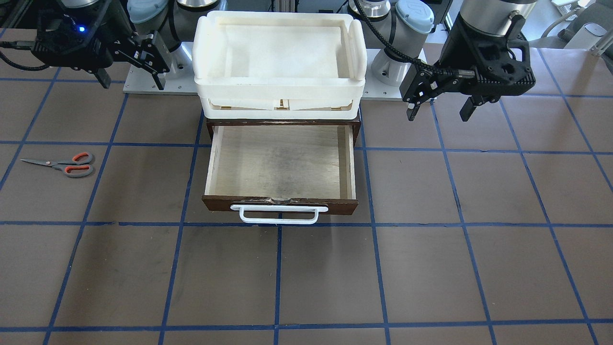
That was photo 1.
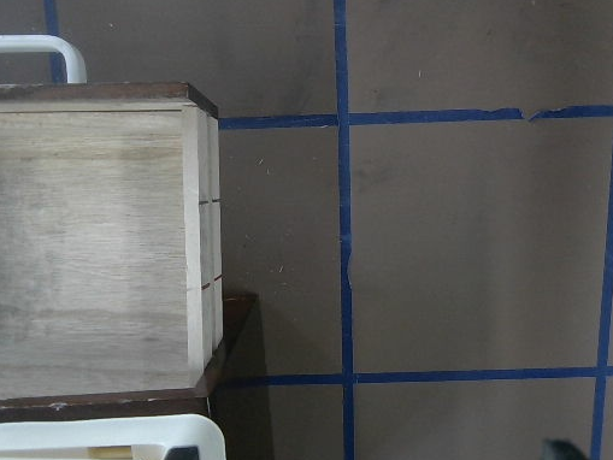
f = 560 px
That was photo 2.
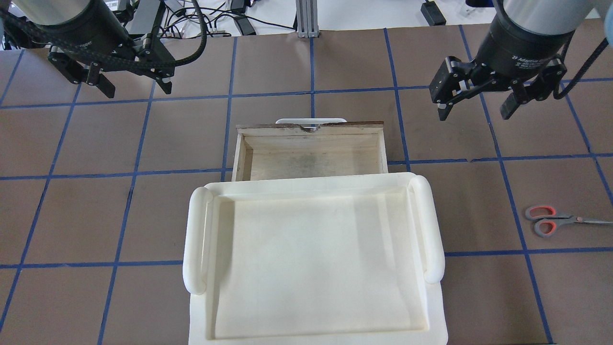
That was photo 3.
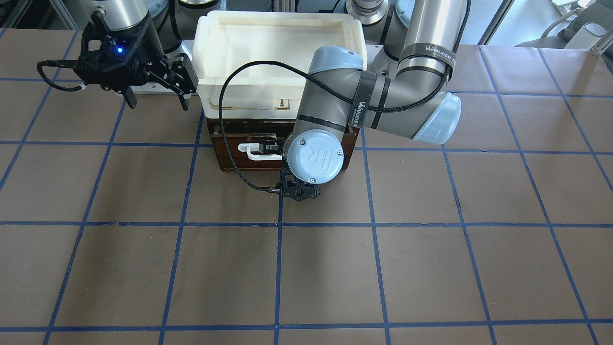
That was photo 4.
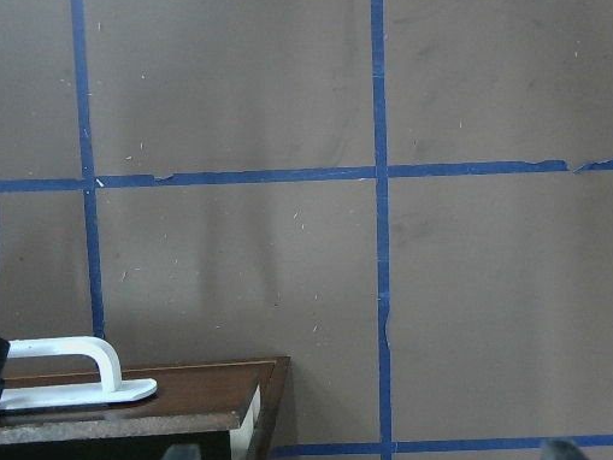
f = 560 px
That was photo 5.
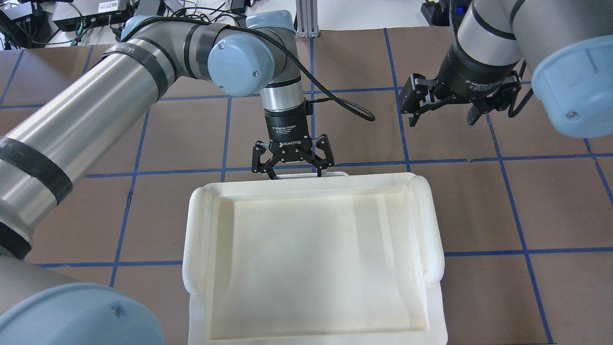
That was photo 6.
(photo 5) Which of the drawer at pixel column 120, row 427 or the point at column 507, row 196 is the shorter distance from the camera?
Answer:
The drawer at pixel column 120, row 427.
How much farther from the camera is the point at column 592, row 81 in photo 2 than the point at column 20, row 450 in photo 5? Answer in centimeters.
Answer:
16.0 centimeters.
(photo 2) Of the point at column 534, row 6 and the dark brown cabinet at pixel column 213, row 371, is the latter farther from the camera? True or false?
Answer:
False.
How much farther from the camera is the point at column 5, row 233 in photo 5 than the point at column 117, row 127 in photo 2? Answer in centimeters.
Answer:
11.0 centimeters.
